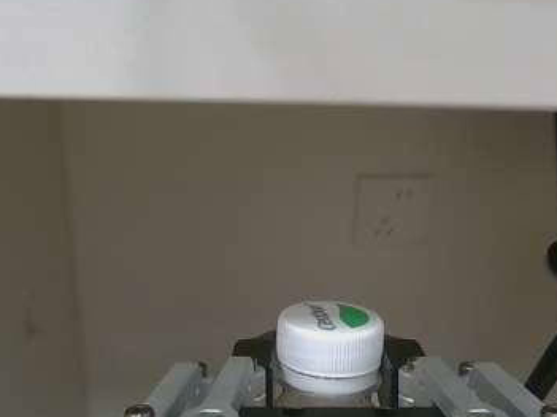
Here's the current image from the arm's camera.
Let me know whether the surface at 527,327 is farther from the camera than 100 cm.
No.
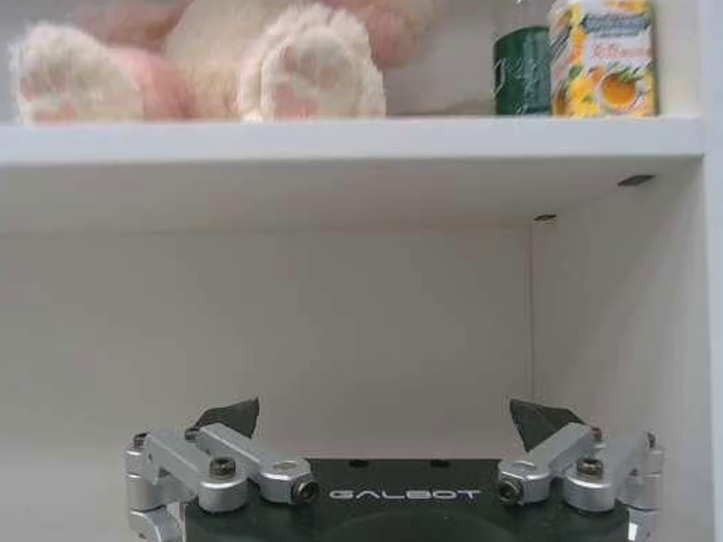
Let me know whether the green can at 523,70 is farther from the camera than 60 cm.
No.
